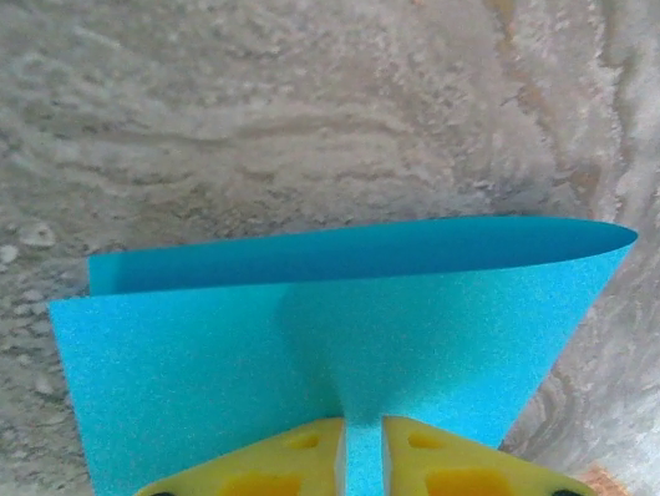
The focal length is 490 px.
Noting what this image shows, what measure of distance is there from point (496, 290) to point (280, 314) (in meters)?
0.04

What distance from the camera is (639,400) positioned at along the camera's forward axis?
203 millimetres

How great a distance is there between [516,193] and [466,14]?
3.5 cm

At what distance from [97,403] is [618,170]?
104 millimetres

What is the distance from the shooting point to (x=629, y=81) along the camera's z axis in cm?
8.4

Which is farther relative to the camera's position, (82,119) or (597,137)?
(597,137)

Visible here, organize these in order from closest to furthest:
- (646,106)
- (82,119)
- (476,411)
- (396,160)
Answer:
(82,119), (396,160), (646,106), (476,411)

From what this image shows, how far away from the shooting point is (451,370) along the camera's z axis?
99mm

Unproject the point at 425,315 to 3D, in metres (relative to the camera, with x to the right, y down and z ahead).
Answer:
(0.017, 0.012, 0.085)

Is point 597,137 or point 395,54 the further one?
point 597,137

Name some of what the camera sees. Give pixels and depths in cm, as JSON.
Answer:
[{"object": "sheet", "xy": [325, 348], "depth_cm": 8.0}]

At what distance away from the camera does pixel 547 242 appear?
0.293ft

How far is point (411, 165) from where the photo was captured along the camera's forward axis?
0.07 metres

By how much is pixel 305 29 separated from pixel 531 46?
3.6cm

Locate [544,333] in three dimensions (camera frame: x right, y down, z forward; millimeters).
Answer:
(48, 19, 106)

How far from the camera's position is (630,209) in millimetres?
110

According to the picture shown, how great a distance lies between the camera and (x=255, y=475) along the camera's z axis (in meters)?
0.07

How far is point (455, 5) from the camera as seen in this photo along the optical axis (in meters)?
0.06
